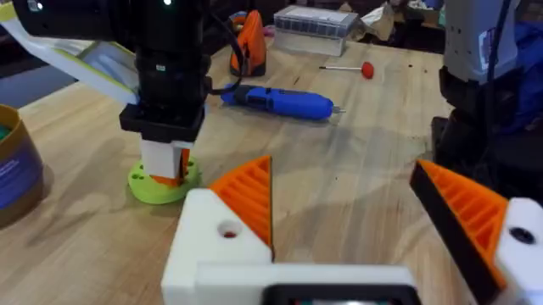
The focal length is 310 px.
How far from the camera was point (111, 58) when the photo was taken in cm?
29.1

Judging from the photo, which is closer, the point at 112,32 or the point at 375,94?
the point at 112,32

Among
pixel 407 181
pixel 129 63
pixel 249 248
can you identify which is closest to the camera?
pixel 249 248

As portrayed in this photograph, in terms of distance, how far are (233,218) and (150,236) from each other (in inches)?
9.58

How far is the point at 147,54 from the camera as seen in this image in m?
0.25

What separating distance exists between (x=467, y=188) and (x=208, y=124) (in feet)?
1.41

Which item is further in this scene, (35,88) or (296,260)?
(35,88)

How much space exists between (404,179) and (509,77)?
171mm

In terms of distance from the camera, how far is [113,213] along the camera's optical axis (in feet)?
1.21

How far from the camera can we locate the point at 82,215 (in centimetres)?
36.5

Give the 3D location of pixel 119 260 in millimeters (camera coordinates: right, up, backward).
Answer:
(-155, -109, -319)

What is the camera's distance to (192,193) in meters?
0.15

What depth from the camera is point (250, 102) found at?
556mm

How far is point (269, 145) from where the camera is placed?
48.9cm

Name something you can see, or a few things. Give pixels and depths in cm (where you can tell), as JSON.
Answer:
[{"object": "red handle", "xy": [367, 70], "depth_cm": 70.6}, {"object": "clear box", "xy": [316, 20]}]

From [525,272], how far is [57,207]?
44.1cm

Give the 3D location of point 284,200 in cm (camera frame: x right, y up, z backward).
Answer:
(2.0, -5.7, -39.5)

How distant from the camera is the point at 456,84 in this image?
390 mm
